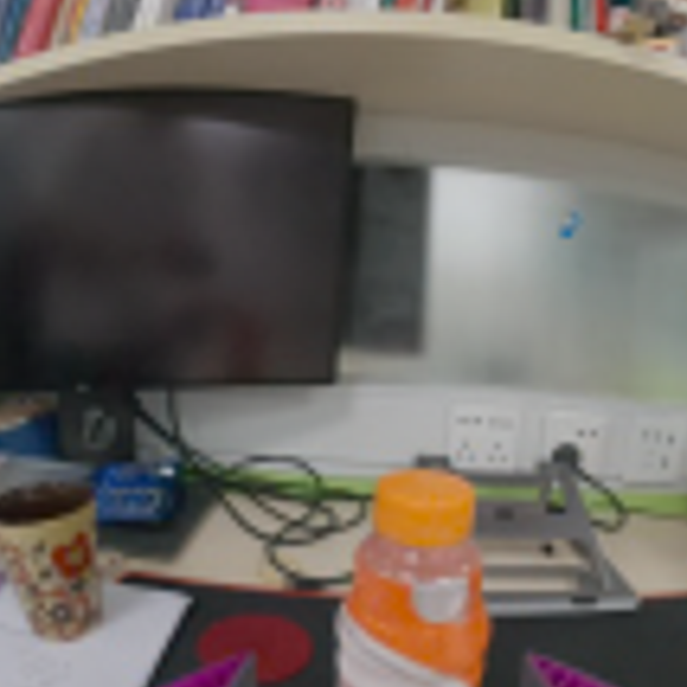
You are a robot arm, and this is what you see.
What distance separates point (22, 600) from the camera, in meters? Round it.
Roughly 0.33 m
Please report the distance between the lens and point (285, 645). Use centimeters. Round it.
Roughly 38 cm
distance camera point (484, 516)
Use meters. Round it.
Roughly 0.54 m
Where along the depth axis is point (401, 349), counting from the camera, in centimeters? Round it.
Roughly 66 cm
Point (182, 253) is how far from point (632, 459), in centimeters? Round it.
Roughly 59 cm
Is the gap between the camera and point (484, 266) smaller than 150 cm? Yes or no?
Yes
